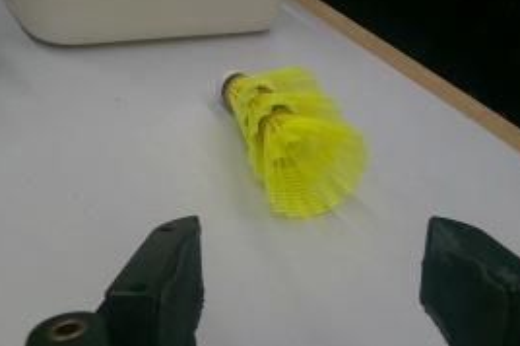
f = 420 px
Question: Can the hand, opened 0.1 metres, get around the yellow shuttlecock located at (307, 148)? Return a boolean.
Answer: true

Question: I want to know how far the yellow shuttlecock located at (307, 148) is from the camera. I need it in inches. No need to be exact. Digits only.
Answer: 10

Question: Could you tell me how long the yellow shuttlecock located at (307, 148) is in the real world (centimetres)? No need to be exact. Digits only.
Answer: 9

